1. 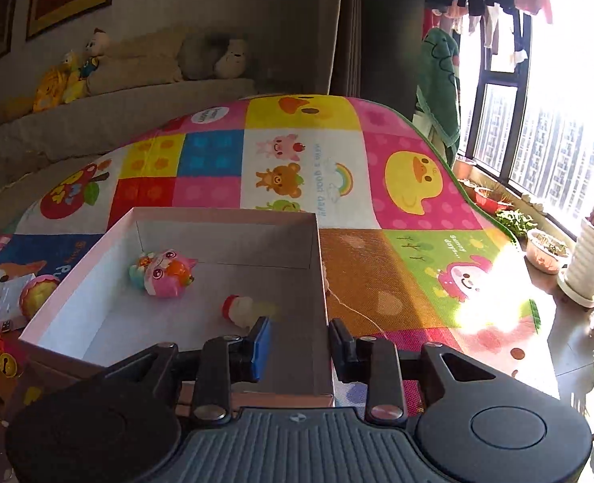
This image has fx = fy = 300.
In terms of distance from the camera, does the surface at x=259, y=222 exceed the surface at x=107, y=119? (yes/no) no
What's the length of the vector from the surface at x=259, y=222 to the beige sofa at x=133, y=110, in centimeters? approx. 110.3 cm
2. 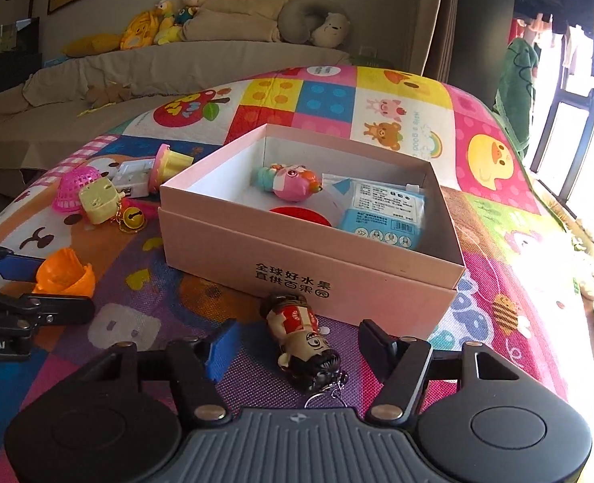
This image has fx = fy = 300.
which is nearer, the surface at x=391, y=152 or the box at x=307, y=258 the box at x=307, y=258
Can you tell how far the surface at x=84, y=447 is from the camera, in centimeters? approx. 3.5 cm
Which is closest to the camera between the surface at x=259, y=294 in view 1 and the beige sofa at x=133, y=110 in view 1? the surface at x=259, y=294 in view 1
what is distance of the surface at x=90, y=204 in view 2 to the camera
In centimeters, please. approx. 23.4 cm
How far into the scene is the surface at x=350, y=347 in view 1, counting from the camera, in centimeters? approx. 10.1 cm
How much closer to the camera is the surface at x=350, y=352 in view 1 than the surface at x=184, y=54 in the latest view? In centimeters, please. 102.2 cm
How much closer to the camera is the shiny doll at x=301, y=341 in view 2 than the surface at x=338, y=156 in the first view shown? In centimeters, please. 31.9 cm
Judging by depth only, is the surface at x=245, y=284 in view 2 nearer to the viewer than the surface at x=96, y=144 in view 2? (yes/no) yes
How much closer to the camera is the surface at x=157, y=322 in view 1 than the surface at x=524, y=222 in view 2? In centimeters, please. 20.0 cm
